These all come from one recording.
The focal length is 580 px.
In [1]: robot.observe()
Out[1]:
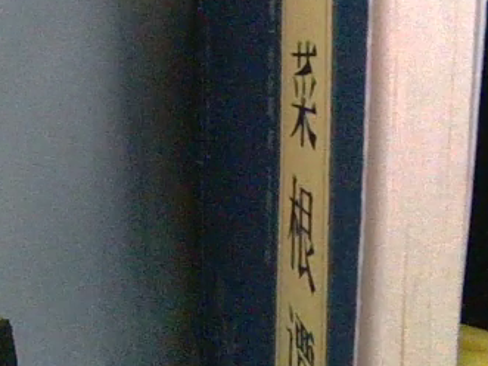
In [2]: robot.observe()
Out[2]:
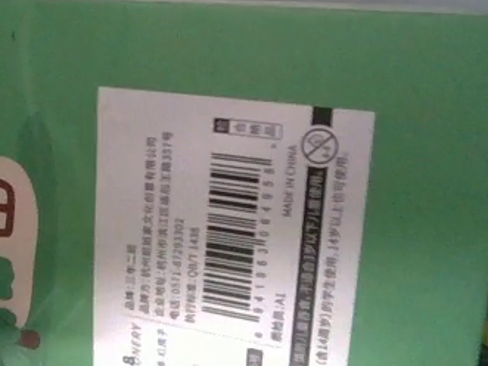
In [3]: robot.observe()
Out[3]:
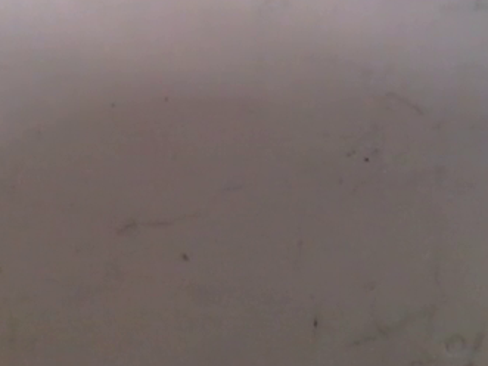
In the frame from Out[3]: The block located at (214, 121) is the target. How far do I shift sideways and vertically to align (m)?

I'd say 0.001 m to the right and 0.044 m up.

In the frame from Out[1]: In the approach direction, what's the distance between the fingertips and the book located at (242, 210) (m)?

0.043 m forward.

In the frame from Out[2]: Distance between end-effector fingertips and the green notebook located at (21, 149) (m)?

It measures 0.043 m.

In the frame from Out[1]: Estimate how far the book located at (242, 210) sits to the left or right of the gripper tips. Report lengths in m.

0.010 m to the right or so.

